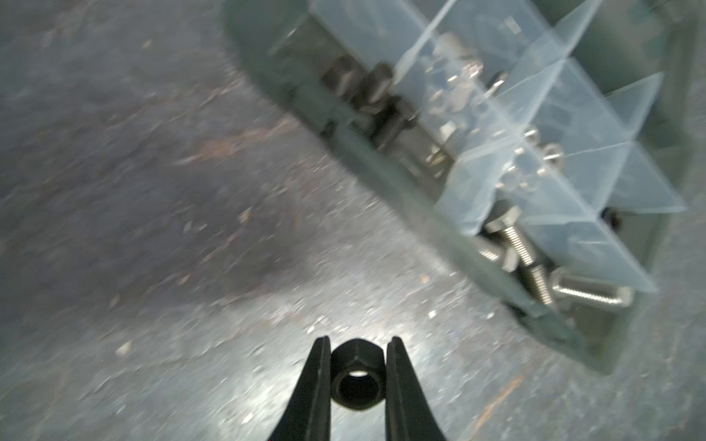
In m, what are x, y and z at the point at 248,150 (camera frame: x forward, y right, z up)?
(0.153, -0.068, 0.036)

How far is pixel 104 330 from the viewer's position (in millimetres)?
129

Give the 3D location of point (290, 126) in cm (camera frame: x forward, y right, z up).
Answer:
(16.0, -4.4, 5.3)

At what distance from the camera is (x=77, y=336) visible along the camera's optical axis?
126 millimetres

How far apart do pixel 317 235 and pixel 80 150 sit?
0.434 feet

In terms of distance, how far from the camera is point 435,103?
0.157m

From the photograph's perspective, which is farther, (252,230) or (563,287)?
(563,287)

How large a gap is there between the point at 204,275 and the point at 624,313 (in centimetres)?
27.7

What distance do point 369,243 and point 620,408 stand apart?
0.954 feet

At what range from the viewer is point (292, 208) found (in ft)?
0.520

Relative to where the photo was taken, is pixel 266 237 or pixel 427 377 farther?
pixel 427 377

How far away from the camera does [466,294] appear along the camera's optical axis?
191 mm

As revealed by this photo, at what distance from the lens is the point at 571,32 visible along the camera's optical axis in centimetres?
16.2

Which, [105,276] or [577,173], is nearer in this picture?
[105,276]

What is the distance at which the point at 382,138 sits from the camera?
16.2cm

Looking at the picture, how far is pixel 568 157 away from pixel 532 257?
8.3 centimetres

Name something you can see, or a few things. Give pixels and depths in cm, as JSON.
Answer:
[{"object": "single black nut", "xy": [356, 376], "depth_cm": 8.5}]

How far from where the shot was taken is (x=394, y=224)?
0.177 metres
